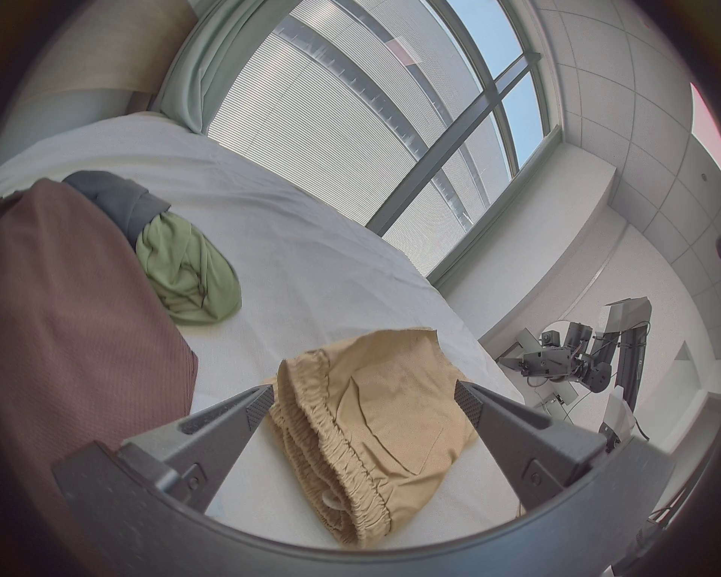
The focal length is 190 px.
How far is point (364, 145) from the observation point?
42.09 inches

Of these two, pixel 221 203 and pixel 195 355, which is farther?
pixel 221 203

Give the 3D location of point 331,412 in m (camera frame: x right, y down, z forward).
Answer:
(-0.022, 0.094, 0.132)

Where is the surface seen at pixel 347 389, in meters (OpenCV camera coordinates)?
(-0.012, 0.095, 0.170)

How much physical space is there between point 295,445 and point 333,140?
4.295 ft

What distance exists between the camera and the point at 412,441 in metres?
0.17

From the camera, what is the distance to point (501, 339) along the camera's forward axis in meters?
2.10

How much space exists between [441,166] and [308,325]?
155.7 centimetres

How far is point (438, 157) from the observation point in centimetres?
121.7

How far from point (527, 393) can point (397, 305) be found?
8.699 ft

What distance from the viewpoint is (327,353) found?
0.461 ft

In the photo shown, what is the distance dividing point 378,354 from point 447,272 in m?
2.05

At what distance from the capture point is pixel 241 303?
0.20 m

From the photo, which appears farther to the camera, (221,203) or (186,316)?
(221,203)

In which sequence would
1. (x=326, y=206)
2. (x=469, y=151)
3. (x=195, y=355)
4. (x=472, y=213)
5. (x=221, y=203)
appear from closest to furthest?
(x=195, y=355), (x=221, y=203), (x=326, y=206), (x=469, y=151), (x=472, y=213)

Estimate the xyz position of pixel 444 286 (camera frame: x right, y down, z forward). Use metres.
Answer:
(0.954, -0.026, 2.119)

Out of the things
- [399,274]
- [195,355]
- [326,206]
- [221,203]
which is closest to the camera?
[195,355]

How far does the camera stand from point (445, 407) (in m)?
0.27

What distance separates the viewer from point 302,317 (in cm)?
25.7

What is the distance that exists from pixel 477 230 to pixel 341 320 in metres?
2.06

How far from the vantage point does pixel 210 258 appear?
17.0 cm

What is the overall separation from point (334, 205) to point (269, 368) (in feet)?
4.25
